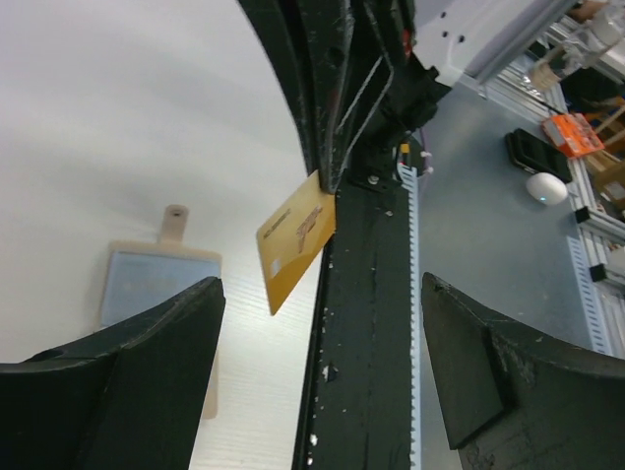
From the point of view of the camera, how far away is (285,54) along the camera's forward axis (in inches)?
6.95

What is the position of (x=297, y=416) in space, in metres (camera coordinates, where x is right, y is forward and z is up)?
(-0.014, 0.369, -0.175)

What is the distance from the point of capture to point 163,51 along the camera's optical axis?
0.488m

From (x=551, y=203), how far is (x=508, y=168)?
3.88 inches

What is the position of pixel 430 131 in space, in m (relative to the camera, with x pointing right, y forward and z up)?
(0.203, 0.657, 0.178)

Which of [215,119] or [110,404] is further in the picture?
[215,119]

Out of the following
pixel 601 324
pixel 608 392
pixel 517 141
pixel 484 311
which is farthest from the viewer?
pixel 517 141

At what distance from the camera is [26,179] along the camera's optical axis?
35.6cm

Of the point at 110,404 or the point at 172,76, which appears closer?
the point at 110,404

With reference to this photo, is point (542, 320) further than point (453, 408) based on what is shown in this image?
Yes

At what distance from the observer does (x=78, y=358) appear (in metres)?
0.072

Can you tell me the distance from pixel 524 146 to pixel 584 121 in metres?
0.308

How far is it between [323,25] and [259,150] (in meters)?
0.336

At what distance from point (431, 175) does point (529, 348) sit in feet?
1.847

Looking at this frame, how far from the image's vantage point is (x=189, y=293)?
123 mm

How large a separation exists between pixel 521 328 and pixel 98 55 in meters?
0.516

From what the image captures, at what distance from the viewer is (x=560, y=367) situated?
0.206ft

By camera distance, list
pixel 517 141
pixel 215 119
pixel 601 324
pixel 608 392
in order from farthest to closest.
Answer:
pixel 517 141 → pixel 601 324 → pixel 215 119 → pixel 608 392

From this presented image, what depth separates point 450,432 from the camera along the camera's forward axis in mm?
113

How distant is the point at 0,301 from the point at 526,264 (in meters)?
0.670

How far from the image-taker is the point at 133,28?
0.483 meters

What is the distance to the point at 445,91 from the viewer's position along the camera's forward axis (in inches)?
18.23

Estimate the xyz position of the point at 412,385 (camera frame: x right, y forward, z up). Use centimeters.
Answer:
(11.4, 43.3, -17.1)
